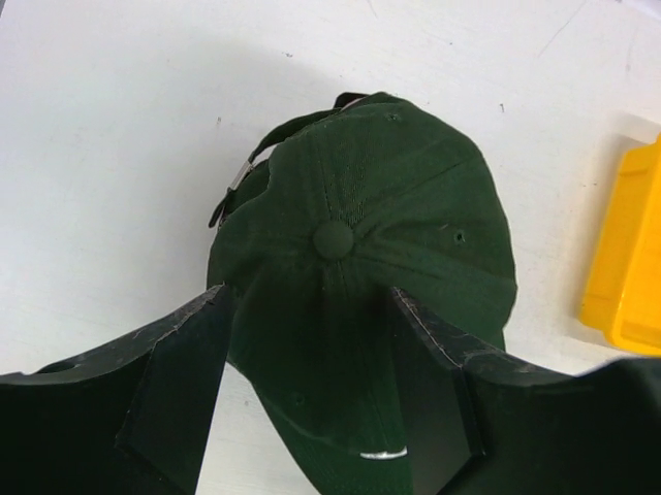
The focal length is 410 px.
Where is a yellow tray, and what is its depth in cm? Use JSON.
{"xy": [623, 293], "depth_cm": 43.4}
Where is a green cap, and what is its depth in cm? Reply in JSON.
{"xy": [373, 198], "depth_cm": 16.3}
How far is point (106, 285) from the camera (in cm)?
40.2
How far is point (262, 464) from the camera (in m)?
0.44
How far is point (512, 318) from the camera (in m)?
0.48
